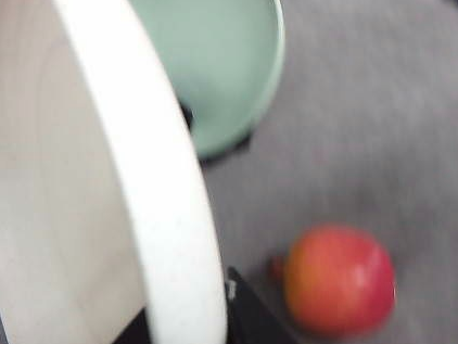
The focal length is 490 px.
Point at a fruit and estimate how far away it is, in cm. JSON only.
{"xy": [338, 271], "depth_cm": 33.3}
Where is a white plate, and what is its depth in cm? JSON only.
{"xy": [87, 185], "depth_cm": 18.3}
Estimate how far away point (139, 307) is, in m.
0.161
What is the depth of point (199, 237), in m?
0.080
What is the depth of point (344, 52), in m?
0.659
